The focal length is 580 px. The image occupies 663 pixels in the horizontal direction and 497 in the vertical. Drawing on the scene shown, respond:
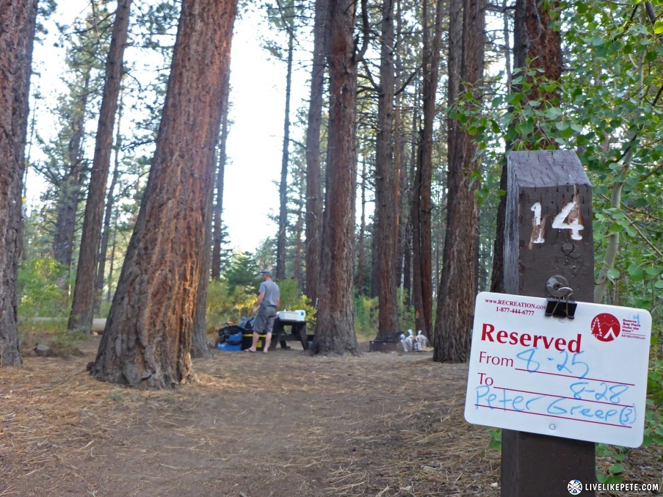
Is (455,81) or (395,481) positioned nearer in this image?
(395,481)

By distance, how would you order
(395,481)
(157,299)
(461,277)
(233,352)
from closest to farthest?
(395,481) → (157,299) → (461,277) → (233,352)

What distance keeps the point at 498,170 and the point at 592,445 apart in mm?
2613

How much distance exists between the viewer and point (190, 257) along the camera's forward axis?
21.6 ft

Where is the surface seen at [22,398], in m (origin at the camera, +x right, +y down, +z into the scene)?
(-2.84, 1.38, 5.32)

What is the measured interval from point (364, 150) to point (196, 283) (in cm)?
2006

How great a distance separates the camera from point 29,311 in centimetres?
1127

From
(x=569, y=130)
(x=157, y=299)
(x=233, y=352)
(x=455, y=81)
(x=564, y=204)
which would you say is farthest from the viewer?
(x=455, y=81)

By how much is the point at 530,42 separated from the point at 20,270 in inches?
427

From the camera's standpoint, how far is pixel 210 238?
12.6 metres

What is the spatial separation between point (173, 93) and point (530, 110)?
4.98 meters

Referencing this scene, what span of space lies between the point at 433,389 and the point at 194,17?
17.6 feet

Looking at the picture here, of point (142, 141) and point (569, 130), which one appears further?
point (142, 141)

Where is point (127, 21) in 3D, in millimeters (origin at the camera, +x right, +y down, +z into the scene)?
(-5448, -6067, 15469)

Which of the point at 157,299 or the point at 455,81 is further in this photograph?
the point at 455,81

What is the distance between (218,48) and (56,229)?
107 feet

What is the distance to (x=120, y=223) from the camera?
28.5m

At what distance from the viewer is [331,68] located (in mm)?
12000

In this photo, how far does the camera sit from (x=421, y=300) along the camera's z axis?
18.7m

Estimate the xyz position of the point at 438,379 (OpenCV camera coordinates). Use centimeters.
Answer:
(145, 177, 786)

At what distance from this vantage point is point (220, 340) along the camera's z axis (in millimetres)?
13375

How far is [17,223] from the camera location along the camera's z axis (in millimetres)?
6652

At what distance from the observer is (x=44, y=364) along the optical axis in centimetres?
759
